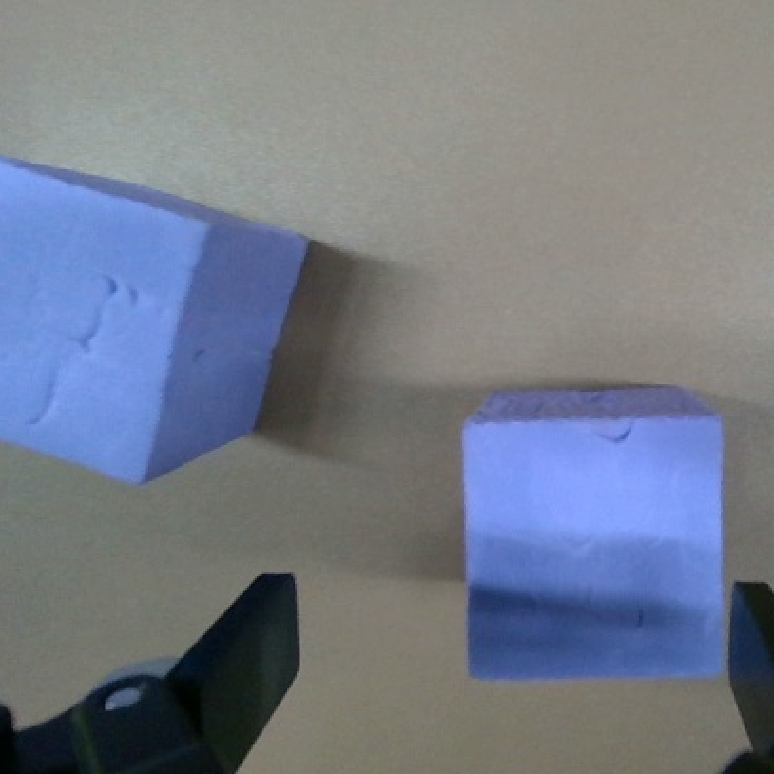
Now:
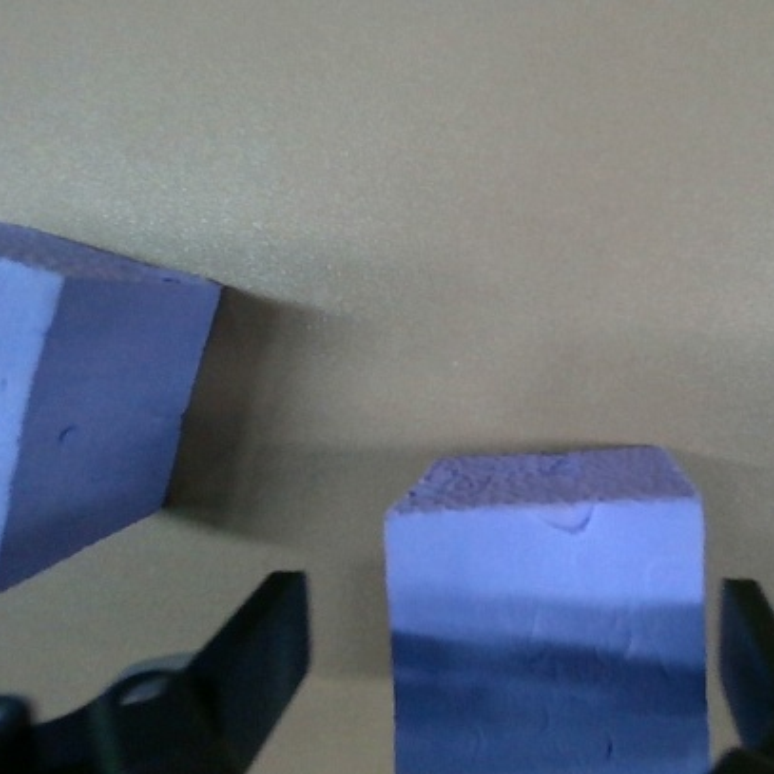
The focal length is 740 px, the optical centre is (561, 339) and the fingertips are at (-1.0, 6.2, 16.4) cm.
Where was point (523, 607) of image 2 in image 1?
[572, 508]
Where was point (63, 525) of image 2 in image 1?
[192, 432]
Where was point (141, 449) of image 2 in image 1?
[244, 377]
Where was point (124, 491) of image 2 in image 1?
[231, 411]
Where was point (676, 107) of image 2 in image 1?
[704, 93]
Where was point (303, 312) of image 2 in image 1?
[377, 265]
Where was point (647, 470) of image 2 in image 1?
[674, 400]
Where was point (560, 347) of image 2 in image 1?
[598, 299]
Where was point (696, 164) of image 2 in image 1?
[721, 143]
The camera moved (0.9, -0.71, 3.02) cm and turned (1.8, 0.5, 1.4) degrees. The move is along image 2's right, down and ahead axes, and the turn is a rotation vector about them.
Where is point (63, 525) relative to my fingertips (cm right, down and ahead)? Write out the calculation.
Match in image 1: (192, 432)
Lens distortion: small
Without the rotation = (192, 432) rotated by (-1.8, -0.5, -1.4) degrees = (185, 465)
Disparity in x = 185 - 63 = 122 px
Pixels from centre = 185 - 561 = -376 px
Depth = (focal length · move right - pixels from centre · move ahead) / disparity = (740 · 0.9 - (-376) · 3.02) / 122 = (666 - (-1135.52)) / 122 = 1801.52 / 122 = 14.8 cm
Right of the camera ≈ -10.1 cm
Down from the camera ≈ 3.8 cm
Offset = (right, down, depth) - fingertips = (-10.1, 3.8, 14.8) - (-1.0, 6.2, 16.4) = (-9.1, -2.4, -1.6) cm
Between the fingers? no
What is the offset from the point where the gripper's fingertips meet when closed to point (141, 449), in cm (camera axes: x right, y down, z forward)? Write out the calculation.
Match in image 1: (244, 377)
Lens distortion: small
Without the rotation = (244, 377) rotated by (-1.8, -0.5, -1.4) degrees = (237, 408)
Disparity in x = 237 - 141 = 96 px
Pixels from centre = 237 - 561 = -324 px
Depth = (focal length · move right - pixels from centre · move ahead) / disparity = (740 · 0.9 - (-324) · 3.02) / 96 = (666 - (-978.48)) / 96 = 1644.48 / 96 = 17.1 cm
Right of the camera = (x - centre x) · depth / focal length = (141 - 561) · 17.1 / 740 = -9.7 cm
Down from the camera = (y - centre y) · depth / focal length = (449 - 339) · 17.1 / 740 = 2.5 cm
Offset = (right, down, depth) - fingertips = (-9.7, 2.5, 17.1) - (-1.0, 6.2, 16.4) = (-8.7, -3.7, 0.7) cm
Between the fingers? no
